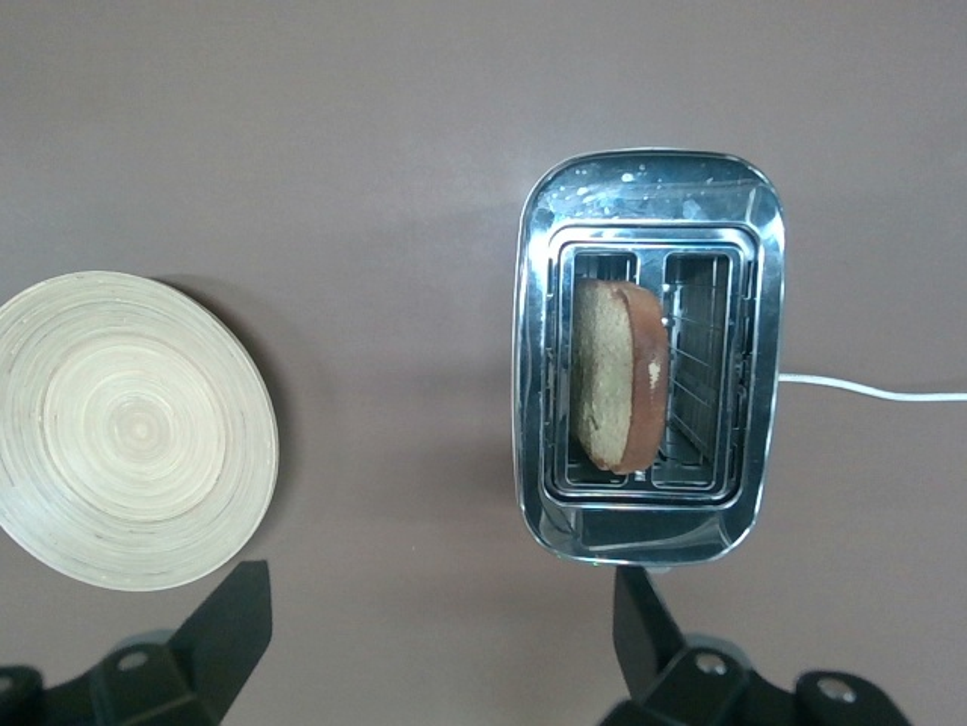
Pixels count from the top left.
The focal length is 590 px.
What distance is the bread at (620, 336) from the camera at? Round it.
31 cm

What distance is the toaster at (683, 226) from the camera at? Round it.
33 cm

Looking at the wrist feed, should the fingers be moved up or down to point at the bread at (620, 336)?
up

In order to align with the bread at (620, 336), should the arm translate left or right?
right

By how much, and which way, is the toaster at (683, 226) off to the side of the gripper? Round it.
12 cm to the right

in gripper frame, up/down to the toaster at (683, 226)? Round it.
12 cm up

